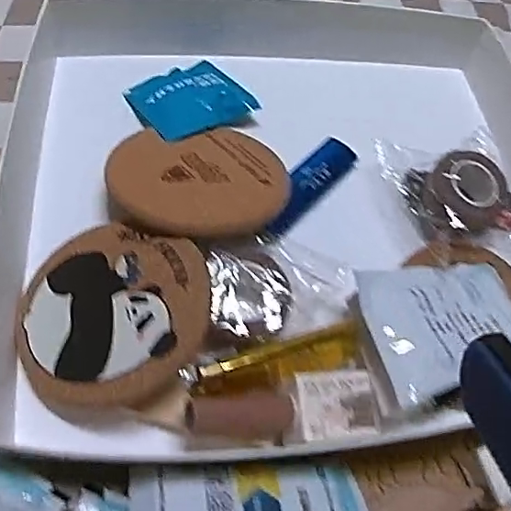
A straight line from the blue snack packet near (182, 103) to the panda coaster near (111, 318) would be 145 millimetres long.
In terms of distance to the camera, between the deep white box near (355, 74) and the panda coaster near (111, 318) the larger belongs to the deep white box.
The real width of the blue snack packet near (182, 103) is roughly 66 millimetres.
